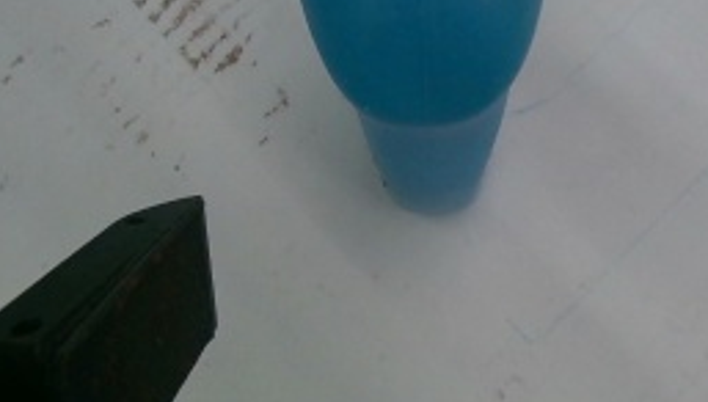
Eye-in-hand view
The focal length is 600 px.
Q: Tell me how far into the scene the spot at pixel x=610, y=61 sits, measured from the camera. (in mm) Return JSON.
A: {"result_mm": 263}
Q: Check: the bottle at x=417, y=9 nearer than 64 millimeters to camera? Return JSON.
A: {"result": false}
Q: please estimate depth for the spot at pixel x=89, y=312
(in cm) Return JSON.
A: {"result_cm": 6.9}
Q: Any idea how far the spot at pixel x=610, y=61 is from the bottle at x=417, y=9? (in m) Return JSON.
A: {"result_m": 0.190}
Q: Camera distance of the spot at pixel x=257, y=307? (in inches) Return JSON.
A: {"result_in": 10.6}
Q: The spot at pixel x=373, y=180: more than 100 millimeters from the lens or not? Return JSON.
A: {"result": true}
